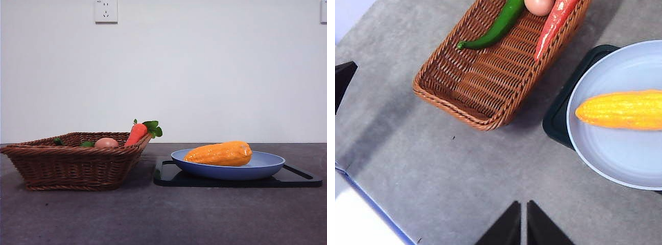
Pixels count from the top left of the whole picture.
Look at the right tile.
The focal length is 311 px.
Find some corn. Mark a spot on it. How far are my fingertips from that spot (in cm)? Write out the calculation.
Where the fingertips would meet: pixel (524, 209), depth ≈ 12.3 cm
Corn: pixel (639, 109), depth ≈ 34.5 cm
Ahead = object depth - fingertip depth = 34.5 - 12.3 = 22.2 cm
Right of the fingertips ≈ 12.8 cm
Down from the fingertips ≈ -5.8 cm
Distance = √(ahead² + right² + down²) = √(22.2² + 12.8² + (-5.8)²) = 26.3 cm
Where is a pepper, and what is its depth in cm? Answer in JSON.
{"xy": [499, 22], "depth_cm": 51.7}
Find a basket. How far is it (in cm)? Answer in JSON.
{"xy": [467, 84], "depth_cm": 51.9}
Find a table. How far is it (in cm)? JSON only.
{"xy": [434, 171], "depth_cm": 47.3}
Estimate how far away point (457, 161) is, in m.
0.47
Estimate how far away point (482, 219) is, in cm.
40.8
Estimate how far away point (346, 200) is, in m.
0.51
